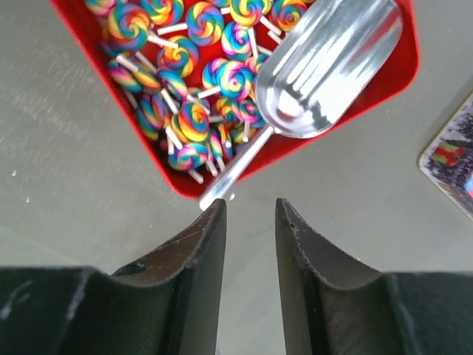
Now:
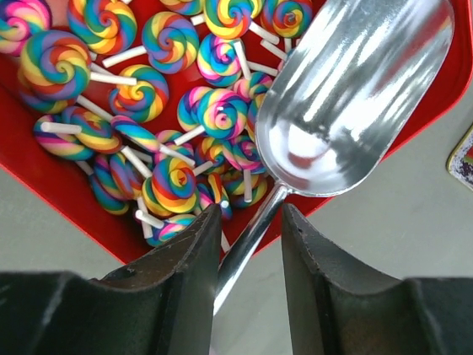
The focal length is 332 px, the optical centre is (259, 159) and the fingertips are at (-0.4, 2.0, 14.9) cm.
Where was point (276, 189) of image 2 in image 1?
[265, 128]
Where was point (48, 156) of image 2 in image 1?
[113, 84]
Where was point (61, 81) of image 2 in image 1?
[130, 37]
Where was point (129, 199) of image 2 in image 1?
[160, 127]
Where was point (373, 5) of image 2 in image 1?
[344, 9]
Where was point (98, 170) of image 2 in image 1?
[143, 102]
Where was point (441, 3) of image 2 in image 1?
[392, 12]
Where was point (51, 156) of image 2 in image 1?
[114, 84]
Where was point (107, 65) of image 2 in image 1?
[160, 33]
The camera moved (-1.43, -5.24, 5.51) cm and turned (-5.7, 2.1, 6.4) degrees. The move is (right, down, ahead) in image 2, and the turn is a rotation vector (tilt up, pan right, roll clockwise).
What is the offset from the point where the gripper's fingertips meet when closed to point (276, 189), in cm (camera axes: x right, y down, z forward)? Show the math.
Same point in image 1: (265, 128)
Lens distortion: small
With the camera's turn undone = (265, 128) rotated by (5.7, -2.1, -6.4) degrees = (247, 95)
Parallax in y = 95 - 189 = -94 px
Pixels from centre = 95 - 159 = -64 px
Depth = (focal length * move down - pixels from centre * move ahead) / parallax = (332 * (-5.24) - (-64) * 5.51) / (-94) = (-1739.68 - (-352.64)) / (-94) = -1387.04 / (-94) = 14.8 cm
Right of the camera = (x - centre x) * depth / focal length = (276 - 259) * 14.8 / 332 = 0.8 cm
Down from the camera = (y - centre y) * depth / focal length = (189 - 159) * 14.8 / 332 = 1.3 cm
Offset = (right, down, depth) - fingertips = (0.8, 1.3, 14.8) - (-0.4, 2.0, 14.9) = (1.2, -0.7, -0.1) cm
If I closed now, would that point be between the fingertips? yes
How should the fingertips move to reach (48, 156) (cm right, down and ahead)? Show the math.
Same point in image 1: (113, 84)
Lens distortion: small
With the camera's turn undone = (113, 84) rotated by (5.7, -2.1, -6.4) degrees = (84, 65)
Parallax in y = 65 - 156 = -91 px
Pixels from centre = 65 - 159 = -94 px
Depth = (focal length * move down - pixels from centre * move ahead) / parallax = (332 * (-5.24) - (-94) * 5.51) / (-91) = (-1739.68 - (-517.94)) / (-91) = -1221.74 / (-91) = 13.4 cm
Right of the camera = (x - centre x) * depth / focal length = (48 - 259) * 13.4 / 332 = -8.5 cm
Down from the camera = (y - centre y) * depth / focal length = (156 - 159) * 13.4 / 332 = -0.1 cm
Offset = (right, down, depth) - fingertips = (-8.5, -0.1, 13.4) - (-0.4, 2.0, 14.9) = (-8.1, -2.1, -1.5) cm
If I closed now, would that point be between the fingertips? no
